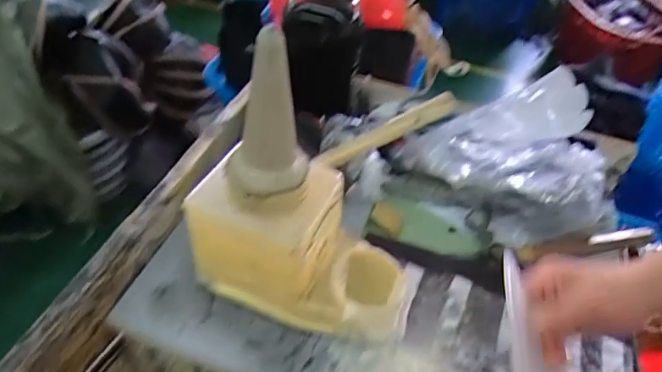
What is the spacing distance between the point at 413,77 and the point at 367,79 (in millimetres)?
351

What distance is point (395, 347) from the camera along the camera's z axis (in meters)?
0.45

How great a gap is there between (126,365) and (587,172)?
55.9 centimetres

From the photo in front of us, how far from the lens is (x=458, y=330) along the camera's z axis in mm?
484

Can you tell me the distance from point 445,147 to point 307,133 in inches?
6.83

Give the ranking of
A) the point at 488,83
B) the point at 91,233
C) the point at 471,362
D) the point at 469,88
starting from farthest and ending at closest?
the point at 488,83 > the point at 469,88 > the point at 91,233 > the point at 471,362

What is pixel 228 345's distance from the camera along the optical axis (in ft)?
1.48

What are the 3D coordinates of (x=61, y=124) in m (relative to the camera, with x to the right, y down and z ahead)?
(-0.684, -0.156, 1.222)

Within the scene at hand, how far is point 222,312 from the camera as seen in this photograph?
0.47m

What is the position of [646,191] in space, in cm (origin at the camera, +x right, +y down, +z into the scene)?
(77.1, 1.3, 117.8)

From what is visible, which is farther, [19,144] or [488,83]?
[488,83]

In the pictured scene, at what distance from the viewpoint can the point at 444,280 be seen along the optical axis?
0.52m

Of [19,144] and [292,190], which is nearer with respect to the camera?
[292,190]

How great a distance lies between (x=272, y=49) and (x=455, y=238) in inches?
15.49

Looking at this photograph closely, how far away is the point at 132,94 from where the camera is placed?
1254mm

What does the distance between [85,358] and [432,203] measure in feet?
1.38

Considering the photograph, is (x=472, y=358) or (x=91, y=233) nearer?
(x=472, y=358)

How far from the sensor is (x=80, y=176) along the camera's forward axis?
1.28 metres

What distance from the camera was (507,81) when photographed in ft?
6.63

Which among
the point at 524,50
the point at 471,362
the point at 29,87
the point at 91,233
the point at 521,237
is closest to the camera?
the point at 471,362

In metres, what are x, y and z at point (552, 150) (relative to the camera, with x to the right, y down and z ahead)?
(0.274, -0.044, 0.597)

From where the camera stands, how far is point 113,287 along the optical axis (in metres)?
0.46

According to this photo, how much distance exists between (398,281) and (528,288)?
0.446ft
